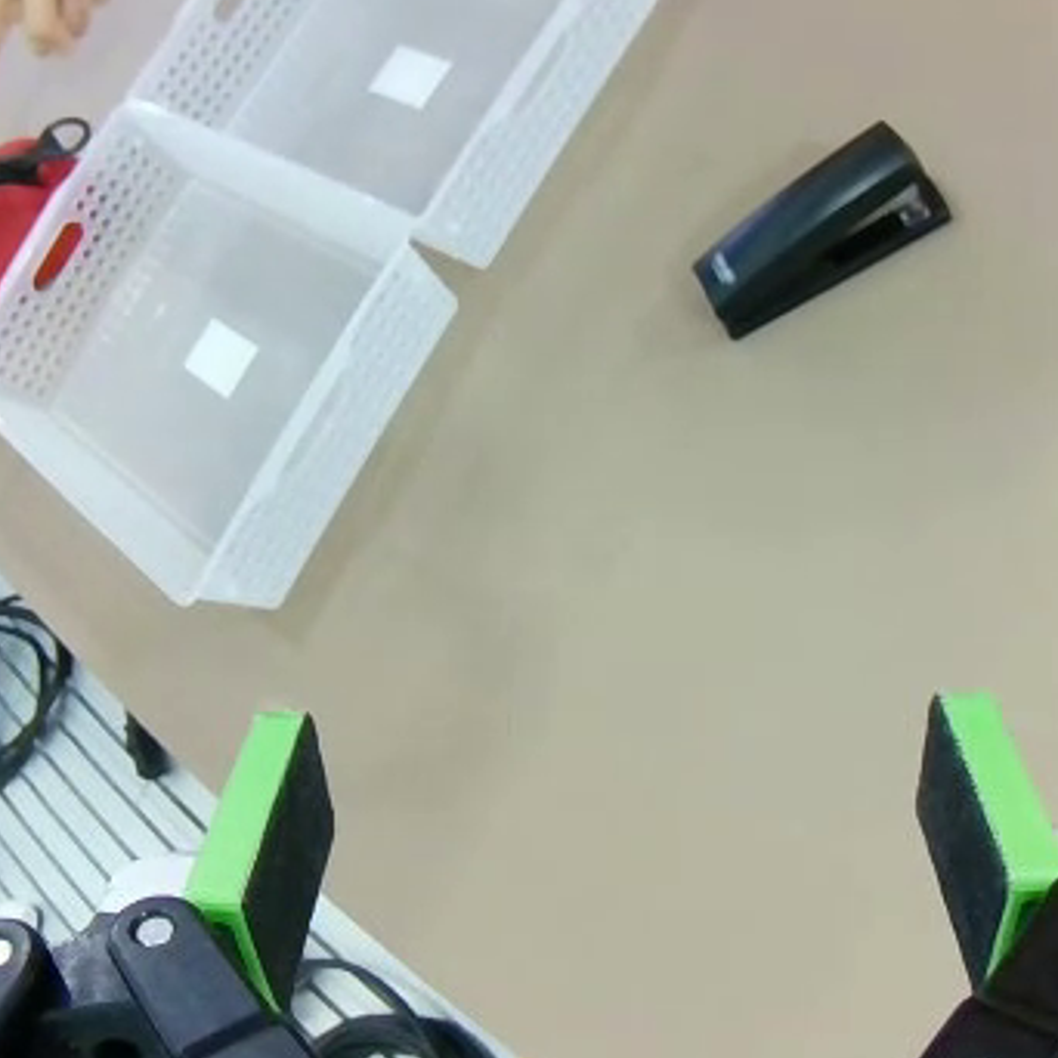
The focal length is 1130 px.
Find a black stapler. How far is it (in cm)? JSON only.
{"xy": [864, 202], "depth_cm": 47.4}
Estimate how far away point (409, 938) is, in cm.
48.6
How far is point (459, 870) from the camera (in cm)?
48.9
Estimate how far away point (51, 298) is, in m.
0.675
